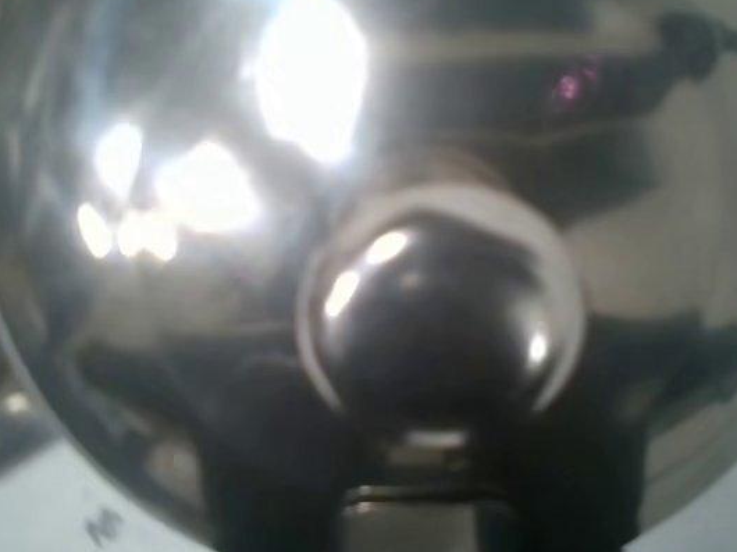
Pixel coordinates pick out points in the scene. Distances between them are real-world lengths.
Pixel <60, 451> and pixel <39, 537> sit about 1 in from each other.
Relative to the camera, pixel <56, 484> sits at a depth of 10 in.
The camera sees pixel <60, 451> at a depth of 10 in.
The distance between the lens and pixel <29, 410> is 10 in.
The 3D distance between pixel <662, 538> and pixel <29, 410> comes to 9 in.
